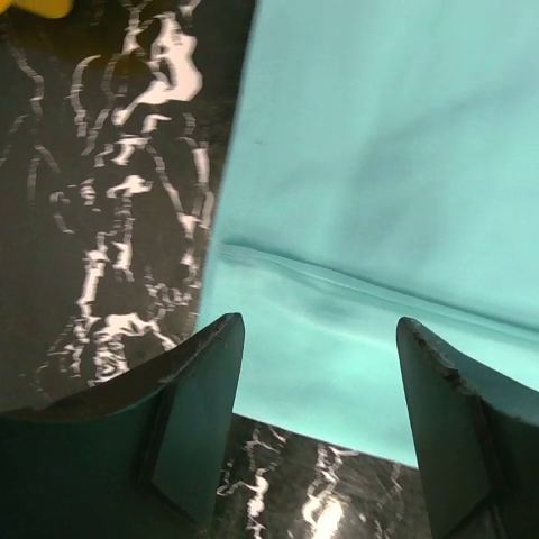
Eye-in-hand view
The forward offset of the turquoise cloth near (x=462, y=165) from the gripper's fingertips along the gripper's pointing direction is 4 inches.
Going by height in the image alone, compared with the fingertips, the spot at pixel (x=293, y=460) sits lower.
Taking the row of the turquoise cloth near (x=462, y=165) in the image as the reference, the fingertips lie below it.
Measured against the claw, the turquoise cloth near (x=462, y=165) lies right.
